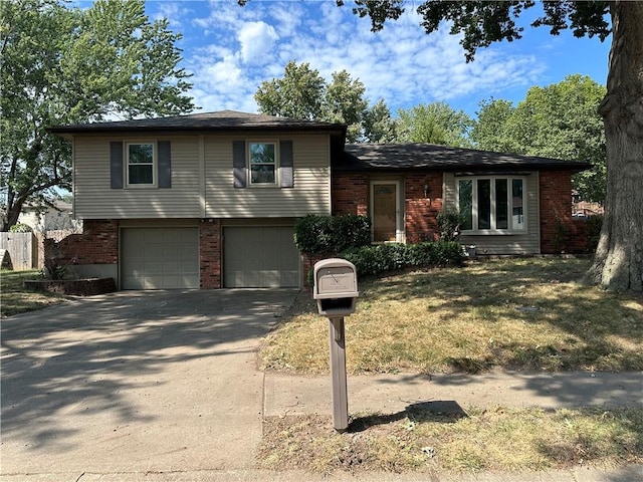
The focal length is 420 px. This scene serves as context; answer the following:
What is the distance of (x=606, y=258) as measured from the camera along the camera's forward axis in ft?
24.2

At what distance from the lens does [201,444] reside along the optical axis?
3.31 metres

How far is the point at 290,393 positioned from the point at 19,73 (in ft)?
78.6

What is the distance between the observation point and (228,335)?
683cm

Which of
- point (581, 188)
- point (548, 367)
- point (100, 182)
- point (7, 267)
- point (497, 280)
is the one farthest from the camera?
point (581, 188)

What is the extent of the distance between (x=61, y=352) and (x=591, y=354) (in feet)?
22.8

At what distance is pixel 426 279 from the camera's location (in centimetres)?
948

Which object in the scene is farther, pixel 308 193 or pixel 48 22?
pixel 48 22

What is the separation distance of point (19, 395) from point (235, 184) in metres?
9.26

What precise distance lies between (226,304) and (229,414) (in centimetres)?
627

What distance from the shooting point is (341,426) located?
3.35 m

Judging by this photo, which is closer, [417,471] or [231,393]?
[417,471]

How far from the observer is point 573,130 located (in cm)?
2292

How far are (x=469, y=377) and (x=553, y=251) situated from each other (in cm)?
1041

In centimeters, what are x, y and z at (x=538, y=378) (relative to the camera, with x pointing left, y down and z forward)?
(-233, 148, 457)

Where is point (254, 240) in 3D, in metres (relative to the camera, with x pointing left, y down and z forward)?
(2.16, -0.02, 13.70)

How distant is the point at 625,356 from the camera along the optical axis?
4.97 m

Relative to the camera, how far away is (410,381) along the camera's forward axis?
4531mm

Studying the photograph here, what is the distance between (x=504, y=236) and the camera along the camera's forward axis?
1334 cm

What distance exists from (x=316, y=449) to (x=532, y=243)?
1227 centimetres

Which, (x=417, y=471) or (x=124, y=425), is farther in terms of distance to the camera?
(x=124, y=425)

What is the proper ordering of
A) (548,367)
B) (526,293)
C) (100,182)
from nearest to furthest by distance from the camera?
(548,367) → (526,293) → (100,182)

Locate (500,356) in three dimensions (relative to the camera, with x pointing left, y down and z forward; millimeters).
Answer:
(-2132, 1380, 5035)
